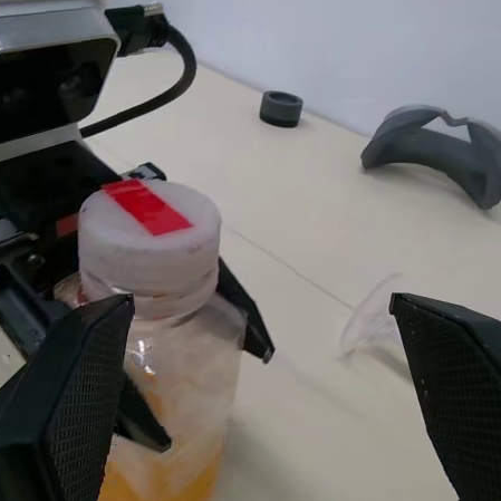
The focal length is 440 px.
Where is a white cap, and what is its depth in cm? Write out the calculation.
Location: (169, 270)
Edges: (79, 249), (218, 249)
Size in pixels = 218 - 79 = 139 px
Actual size: about 3.8 cm
Distance = focal length * actual size / size in pixels = 440 * 3.8 / 139 = 12.0 cm
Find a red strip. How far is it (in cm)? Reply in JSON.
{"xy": [133, 195], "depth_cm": 13.2}
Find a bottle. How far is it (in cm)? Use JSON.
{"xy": [148, 234], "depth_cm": 11.5}
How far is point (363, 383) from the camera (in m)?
0.31
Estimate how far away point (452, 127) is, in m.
0.58
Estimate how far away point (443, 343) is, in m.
0.08
